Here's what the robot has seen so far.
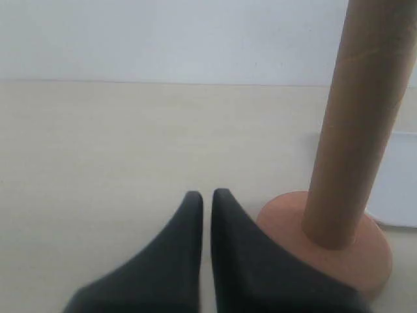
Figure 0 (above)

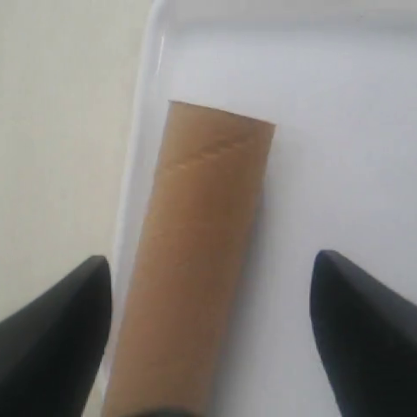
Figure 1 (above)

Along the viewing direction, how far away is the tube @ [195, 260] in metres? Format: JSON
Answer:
{"result_m": 0.163}
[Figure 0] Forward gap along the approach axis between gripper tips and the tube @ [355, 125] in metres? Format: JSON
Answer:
{"result_m": 0.123}
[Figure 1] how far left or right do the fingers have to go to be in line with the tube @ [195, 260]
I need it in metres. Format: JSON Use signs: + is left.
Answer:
{"left_m": 0.008}
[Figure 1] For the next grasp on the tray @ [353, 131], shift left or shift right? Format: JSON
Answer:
{"result": "right"}
